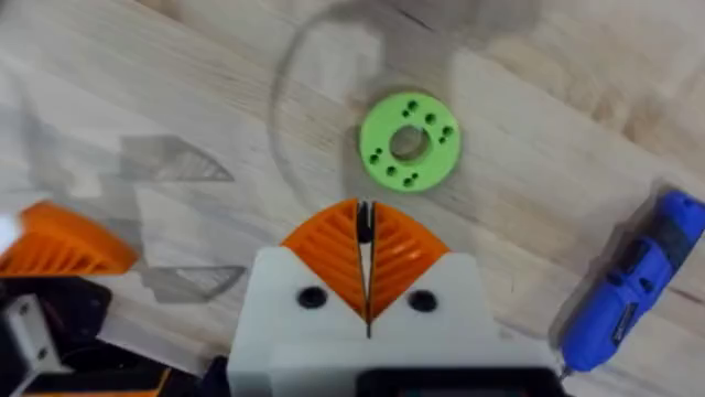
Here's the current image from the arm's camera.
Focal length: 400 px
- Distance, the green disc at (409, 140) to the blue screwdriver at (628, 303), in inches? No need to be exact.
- approx 10 inches
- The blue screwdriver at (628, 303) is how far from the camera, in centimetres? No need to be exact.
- The depth is 39 centimetres.
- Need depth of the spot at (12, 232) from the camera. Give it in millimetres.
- The camera is 208 millimetres from the spot at (12, 232).
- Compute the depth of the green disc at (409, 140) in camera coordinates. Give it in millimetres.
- I'd estimate 372 millimetres.
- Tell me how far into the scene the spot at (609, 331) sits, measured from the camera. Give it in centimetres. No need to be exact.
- The spot at (609, 331) sits about 40 centimetres away.
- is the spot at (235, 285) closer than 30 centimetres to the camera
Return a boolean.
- false
